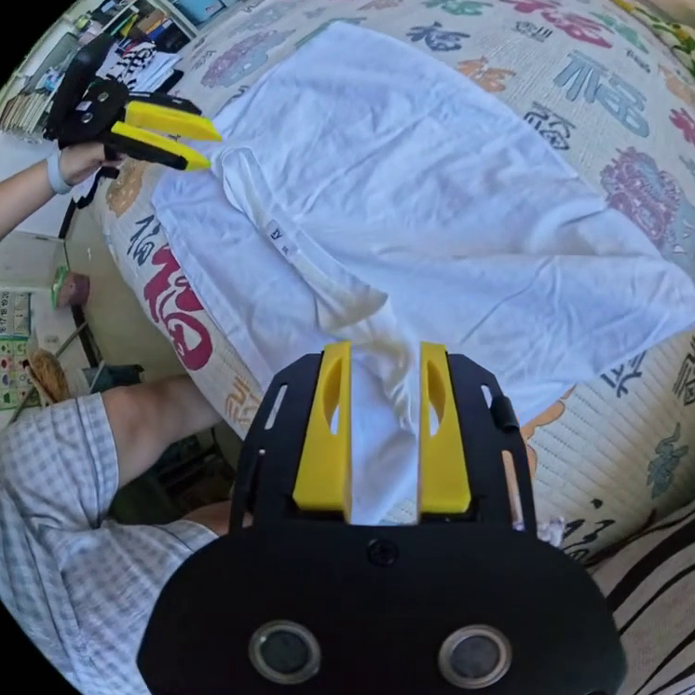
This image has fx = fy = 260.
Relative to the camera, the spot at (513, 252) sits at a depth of 17.9 cm.
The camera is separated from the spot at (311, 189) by 23.4 cm.
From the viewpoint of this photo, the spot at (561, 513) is 17.1 cm away.
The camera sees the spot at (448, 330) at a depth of 19.2 cm.
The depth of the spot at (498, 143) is 17.6 cm.
